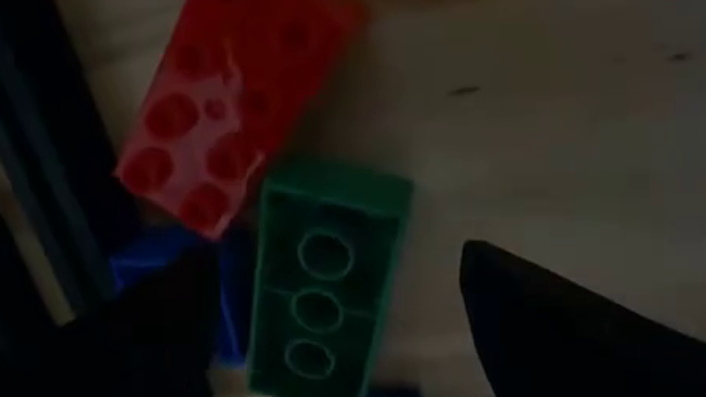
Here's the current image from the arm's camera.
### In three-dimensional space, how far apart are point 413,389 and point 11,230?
About 14.0 centimeters apart.

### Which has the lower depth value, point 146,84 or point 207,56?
The nearer one is point 207,56.

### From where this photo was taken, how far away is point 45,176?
Around 12.3 centimeters.

